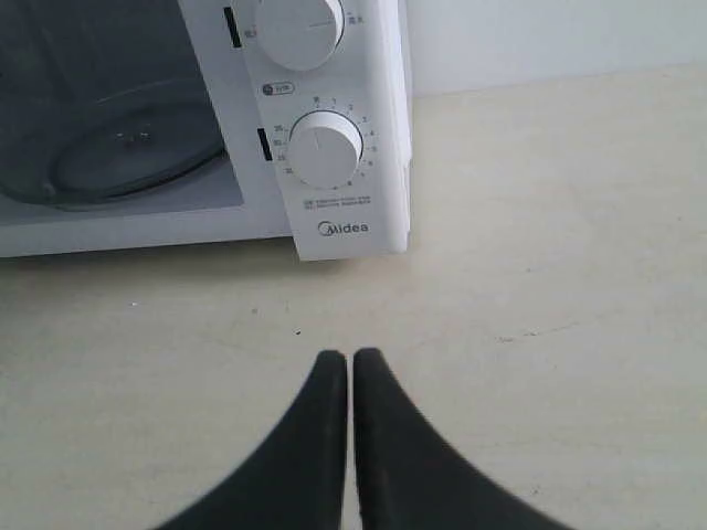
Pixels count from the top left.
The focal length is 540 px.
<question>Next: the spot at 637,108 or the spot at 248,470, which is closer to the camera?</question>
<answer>the spot at 248,470</answer>
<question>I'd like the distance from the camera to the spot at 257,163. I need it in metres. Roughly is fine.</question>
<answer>0.37m</answer>
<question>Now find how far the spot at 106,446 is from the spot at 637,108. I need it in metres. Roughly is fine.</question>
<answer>0.55m</answer>
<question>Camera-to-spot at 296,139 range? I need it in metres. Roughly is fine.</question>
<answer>0.33m</answer>
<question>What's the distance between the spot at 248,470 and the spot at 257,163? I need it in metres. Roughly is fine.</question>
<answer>0.32m</answer>
